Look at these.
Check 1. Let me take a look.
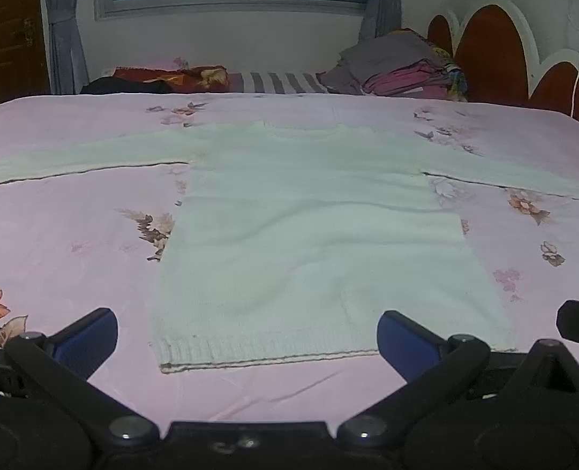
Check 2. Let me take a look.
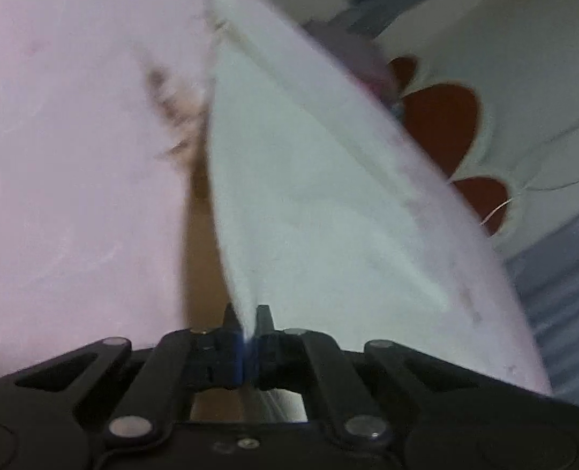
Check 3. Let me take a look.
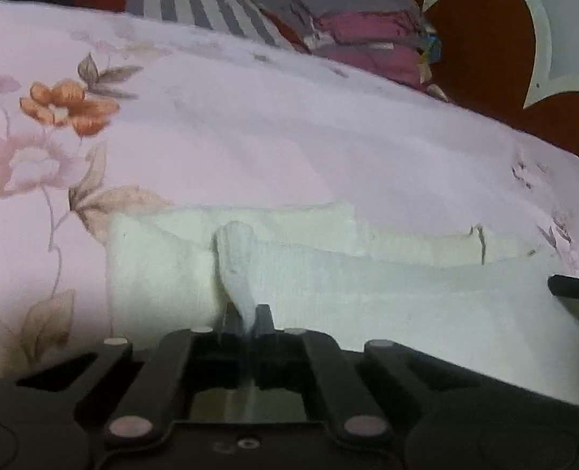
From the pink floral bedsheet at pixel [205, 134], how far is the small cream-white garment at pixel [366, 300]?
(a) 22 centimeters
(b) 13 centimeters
(b)
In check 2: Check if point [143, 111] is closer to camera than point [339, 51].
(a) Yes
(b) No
(a)
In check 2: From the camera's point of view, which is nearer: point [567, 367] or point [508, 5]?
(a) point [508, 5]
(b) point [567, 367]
(b)
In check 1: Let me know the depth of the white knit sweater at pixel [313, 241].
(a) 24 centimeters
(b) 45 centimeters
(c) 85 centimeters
(b)
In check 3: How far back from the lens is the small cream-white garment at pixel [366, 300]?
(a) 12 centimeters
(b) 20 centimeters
(b)
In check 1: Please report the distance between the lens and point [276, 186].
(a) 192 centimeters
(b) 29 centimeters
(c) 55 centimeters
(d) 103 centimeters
(c)
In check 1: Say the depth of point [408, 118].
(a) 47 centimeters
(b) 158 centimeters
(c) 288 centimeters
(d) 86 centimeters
(d)
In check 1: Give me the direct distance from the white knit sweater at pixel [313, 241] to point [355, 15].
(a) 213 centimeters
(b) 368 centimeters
(a)
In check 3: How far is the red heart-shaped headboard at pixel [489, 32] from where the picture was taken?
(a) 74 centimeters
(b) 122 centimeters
(b)
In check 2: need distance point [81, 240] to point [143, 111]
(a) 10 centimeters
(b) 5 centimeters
(a)
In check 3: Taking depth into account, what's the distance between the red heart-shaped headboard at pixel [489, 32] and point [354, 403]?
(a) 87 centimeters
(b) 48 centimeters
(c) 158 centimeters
(c)
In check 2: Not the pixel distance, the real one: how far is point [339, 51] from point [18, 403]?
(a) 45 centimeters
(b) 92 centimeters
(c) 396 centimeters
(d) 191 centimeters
(d)
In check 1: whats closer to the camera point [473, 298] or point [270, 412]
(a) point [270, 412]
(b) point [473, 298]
(a)
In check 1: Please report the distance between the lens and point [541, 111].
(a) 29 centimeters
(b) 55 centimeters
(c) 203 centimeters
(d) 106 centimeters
(d)
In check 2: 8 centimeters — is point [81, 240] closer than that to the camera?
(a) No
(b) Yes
(a)
